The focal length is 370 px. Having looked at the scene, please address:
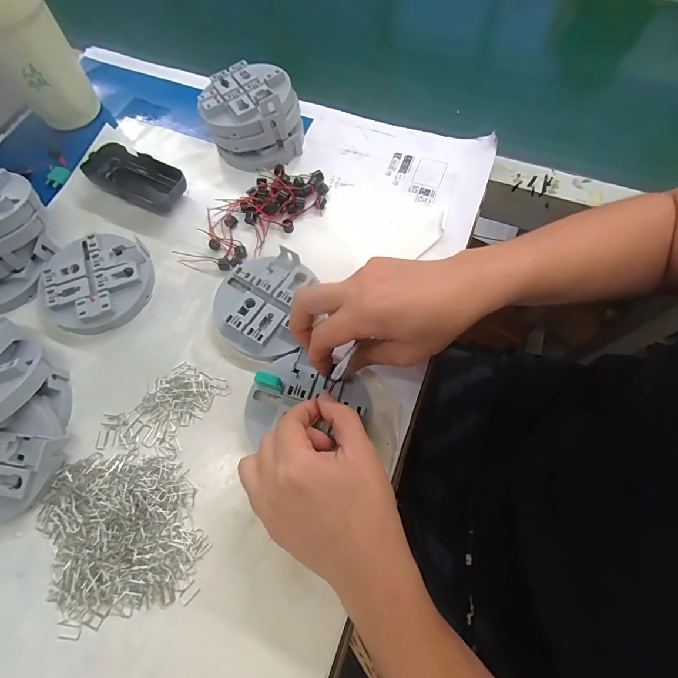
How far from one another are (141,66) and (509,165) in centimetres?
49.2

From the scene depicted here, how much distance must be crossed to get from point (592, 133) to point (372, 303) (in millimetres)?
894

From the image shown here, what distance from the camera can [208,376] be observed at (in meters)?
0.338

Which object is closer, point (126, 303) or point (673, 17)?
point (126, 303)

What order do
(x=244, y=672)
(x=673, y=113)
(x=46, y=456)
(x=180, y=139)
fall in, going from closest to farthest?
(x=244, y=672) → (x=46, y=456) → (x=180, y=139) → (x=673, y=113)

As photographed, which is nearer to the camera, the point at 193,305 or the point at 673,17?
the point at 193,305

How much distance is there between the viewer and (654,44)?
2.050 ft

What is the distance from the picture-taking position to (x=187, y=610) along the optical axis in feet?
0.890

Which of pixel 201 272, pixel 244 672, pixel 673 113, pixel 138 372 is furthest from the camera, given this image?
pixel 673 113

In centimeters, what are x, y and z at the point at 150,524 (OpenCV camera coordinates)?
(-14.6, 14.4, 28.7)

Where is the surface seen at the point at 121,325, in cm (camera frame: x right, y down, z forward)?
(-21.0, -1.3, 35.8)

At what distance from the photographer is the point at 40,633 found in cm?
26.7

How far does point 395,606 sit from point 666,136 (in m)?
1.022

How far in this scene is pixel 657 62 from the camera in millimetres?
651

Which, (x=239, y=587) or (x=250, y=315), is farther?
(x=250, y=315)

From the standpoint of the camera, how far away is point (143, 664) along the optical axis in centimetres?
26.0

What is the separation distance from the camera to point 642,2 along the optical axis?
1.858 ft

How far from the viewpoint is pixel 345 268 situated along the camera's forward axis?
14.69 inches

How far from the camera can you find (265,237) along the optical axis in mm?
391

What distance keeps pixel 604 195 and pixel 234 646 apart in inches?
21.13

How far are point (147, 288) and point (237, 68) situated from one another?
0.267 meters

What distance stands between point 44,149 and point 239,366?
0.371 meters

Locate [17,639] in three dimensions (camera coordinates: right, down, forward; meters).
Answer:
(-0.232, 0.216, 0.267)
